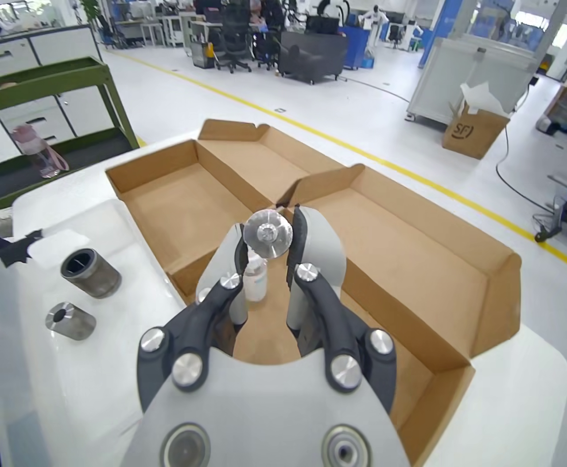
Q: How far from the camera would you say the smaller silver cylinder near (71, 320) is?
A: 25.9 cm.
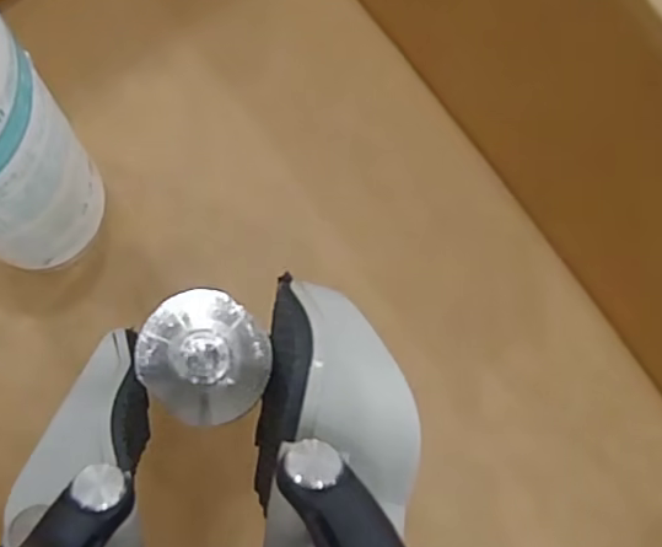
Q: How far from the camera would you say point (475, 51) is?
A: 15.8 cm.
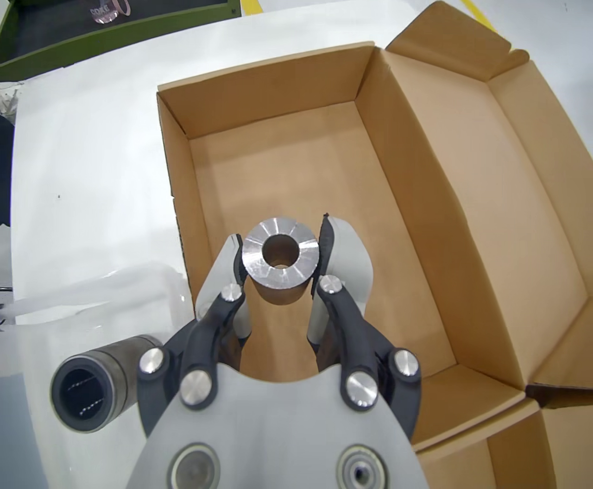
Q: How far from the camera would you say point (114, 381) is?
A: 13.6 cm.
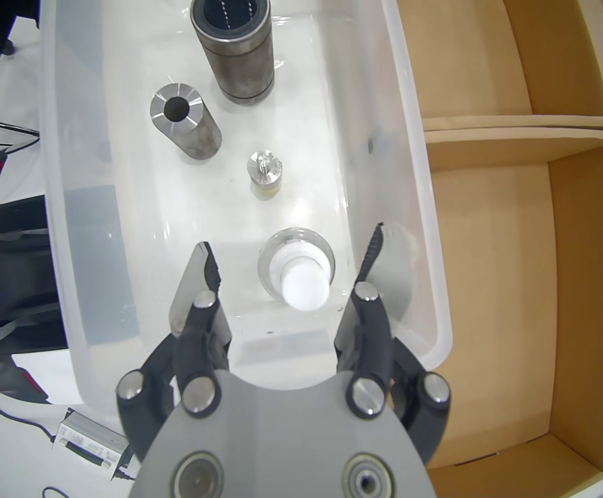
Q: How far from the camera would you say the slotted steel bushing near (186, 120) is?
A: 15.4 cm.
